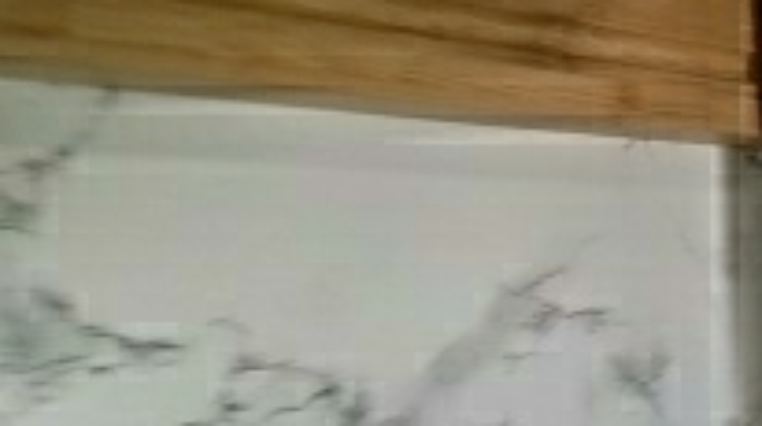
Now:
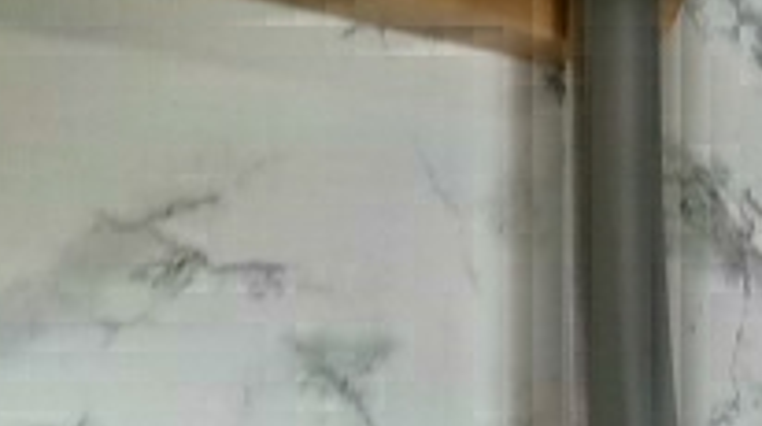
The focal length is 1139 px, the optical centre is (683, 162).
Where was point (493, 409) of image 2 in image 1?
[734, 399]
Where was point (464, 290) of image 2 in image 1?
[710, 317]
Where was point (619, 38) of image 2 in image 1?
out of view
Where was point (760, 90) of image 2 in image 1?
out of view
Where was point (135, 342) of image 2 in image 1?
[526, 369]
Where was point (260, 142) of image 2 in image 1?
[583, 229]
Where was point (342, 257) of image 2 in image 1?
[636, 302]
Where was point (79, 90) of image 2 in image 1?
[483, 209]
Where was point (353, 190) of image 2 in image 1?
[638, 255]
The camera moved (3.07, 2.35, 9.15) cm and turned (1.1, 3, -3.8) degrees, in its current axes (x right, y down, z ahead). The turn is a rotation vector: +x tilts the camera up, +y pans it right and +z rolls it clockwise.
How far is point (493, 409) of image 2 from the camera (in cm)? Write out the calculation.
Same point in image 1: (734, 399)
Lens distortion: small
Corrected for the turn = (734, 399) rotated by (-1.1, -3, 3.8) degrees = (658, 423)
Disparity in x = 658 - 493 = 165 px
Pixels from centre = 658 - 683 = -25 px
Depth = (focal length × move right - pixels from centre × move ahead) / disparity = (1139 × 3.07 - (-25) × 9.15) / 165 = (3496.73 - (-228.75)) / 165 = 3725.48 / 165 = 22.6 cm
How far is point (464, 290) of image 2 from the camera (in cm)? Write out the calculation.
Same point in image 1: (710, 317)
Lens distortion: small
Corrected for the turn = (710, 317) rotated by (-1.1, -3, 3.8) degrees = (639, 339)
Disparity in x = 639 - 464 = 175 px
Pixels from centre = 639 - 683 = -44 px
Depth = (focal length × move right - pixels from centre × move ahead) / disparity = (1139 × 3.07 - (-44) × 9.15) / 175 = (3496.73 - (-402.6)) / 175 = 3899.33 / 175 = 22.3 cm
